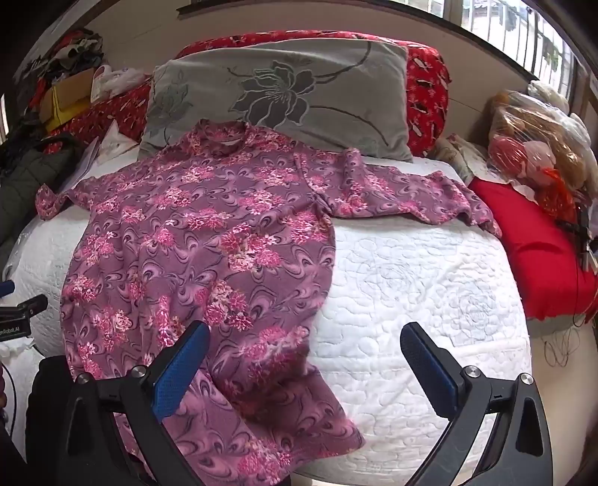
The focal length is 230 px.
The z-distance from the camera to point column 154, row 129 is 42.8 cm.
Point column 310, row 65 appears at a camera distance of 36.0 cm.
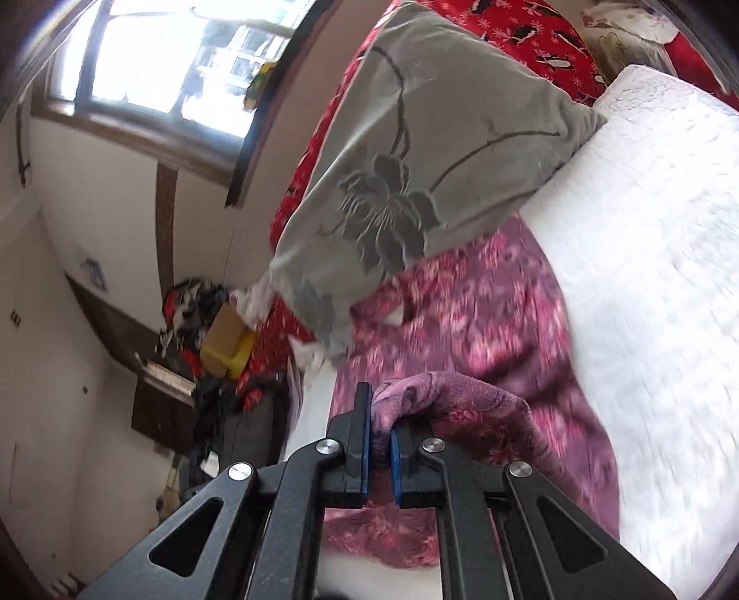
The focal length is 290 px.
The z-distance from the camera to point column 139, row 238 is 103.6 cm.
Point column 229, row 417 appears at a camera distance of 81.1 cm.
